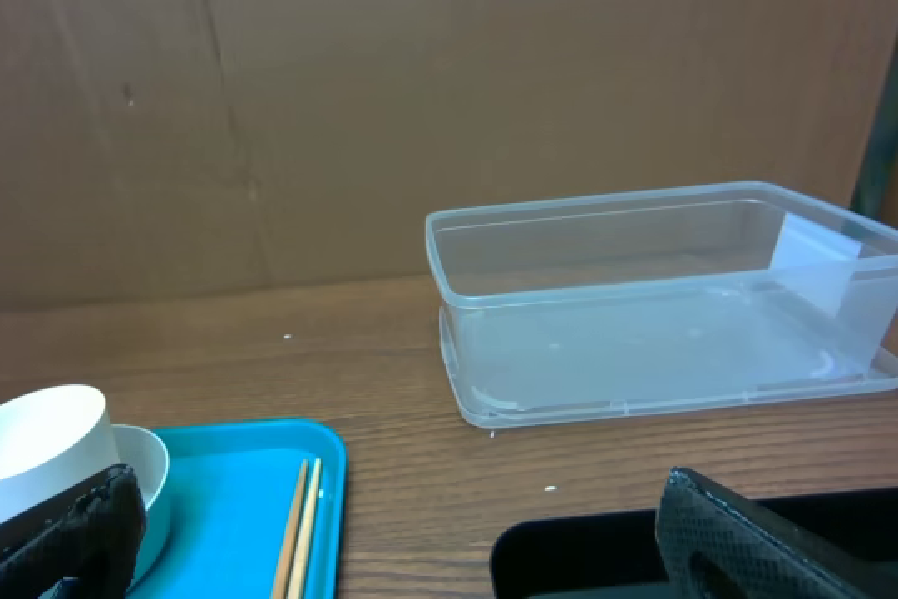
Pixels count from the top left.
fingertip approach offset of the white cup at 57,426 (mm) ... 167
TCP lateral offset to the white cup at 57,426 (mm; positive means right) ... -190
